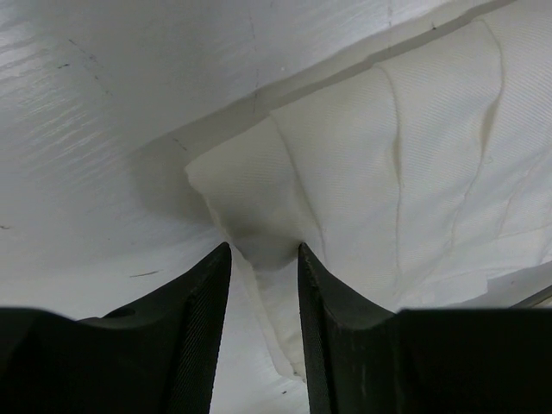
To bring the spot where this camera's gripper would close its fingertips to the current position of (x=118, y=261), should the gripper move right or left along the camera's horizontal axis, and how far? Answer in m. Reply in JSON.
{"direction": "left", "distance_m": 0.065}

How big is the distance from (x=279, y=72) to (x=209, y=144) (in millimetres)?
38

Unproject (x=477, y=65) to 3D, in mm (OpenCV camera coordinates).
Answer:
(77, -55, 129)

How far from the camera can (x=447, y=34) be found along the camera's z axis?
0.452 ft

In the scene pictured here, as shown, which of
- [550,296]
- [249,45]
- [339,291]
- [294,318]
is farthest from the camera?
[550,296]

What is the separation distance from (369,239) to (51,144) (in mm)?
137

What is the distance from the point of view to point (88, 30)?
0.101 metres

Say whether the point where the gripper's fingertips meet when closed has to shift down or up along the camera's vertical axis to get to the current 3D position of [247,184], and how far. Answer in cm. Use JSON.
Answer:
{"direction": "up", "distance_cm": 2.6}

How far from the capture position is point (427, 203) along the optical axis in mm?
159

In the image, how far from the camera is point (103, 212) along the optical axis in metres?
0.136

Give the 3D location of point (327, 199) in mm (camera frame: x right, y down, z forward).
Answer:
(21, -4, 138)

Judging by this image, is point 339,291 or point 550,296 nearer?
point 339,291

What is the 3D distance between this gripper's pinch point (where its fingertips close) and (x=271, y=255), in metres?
0.006

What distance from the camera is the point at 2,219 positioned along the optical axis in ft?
0.410

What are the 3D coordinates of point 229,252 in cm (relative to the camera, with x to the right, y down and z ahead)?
(-1.9, 1.8, 14.2)

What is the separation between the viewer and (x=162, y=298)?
0.282 ft

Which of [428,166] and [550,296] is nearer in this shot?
[428,166]

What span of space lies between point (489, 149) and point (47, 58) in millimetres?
171

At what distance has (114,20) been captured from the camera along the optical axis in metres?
0.102

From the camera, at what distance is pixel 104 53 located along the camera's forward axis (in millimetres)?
106

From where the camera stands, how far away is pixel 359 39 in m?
0.128

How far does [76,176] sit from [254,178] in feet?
0.217

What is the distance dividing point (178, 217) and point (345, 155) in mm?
76

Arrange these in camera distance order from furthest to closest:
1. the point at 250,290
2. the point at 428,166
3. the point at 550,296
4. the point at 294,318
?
the point at 550,296, the point at 294,318, the point at 250,290, the point at 428,166

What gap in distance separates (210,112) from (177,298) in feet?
0.236

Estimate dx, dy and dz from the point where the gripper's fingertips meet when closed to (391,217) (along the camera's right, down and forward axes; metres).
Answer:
(0.060, -0.013, 0.008)

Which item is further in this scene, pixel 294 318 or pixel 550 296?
pixel 550 296
